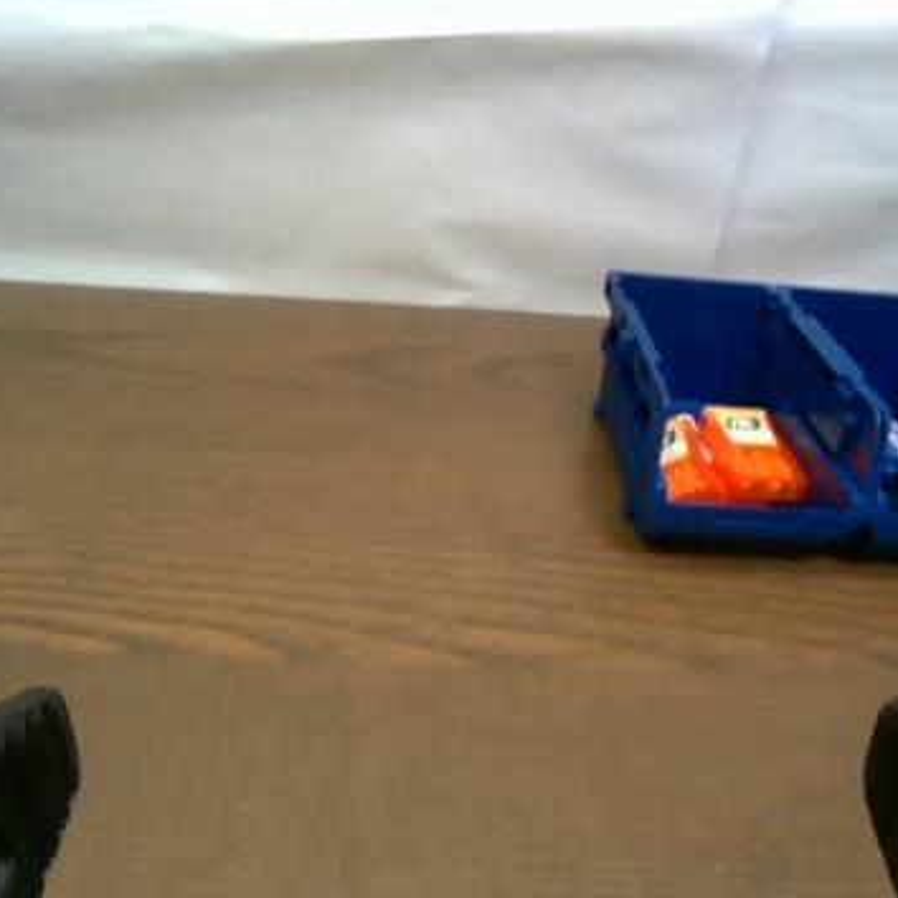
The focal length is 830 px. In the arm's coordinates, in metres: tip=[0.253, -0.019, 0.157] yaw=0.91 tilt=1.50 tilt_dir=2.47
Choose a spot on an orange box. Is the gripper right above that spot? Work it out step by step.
Orange box: pixel (757, 468)
Going straight down, the gripper lands: below the picture
Error right in the picture ≈ 0.138 m
Error up in the picture ≈ 0.272 m
Picture right, in the arm's axes = (cos(yaw), sin(yaw)) = (cos(0.91), sin(0.91)) = (0.614, 0.790)
Picture up, in the arm's axes = (-sin(yaw), cos(yaw)) = (-0.790, 0.614)
Move = error right * picture right + error up * picture up = 0.138 * (0.614, 0.790) + 0.272 * (-0.790, 0.614) = (-0.130, 0.276) m
New position = tip + move = (0.253, -0.019) + (-0.130, 0.276) = (0.123, 0.257) m
Distance to move = sqrt((-0.130)^2 + 0.276^2) = 0.305 m
Lined up (within 0.02 m)? 0.305 >= 0.02, so no
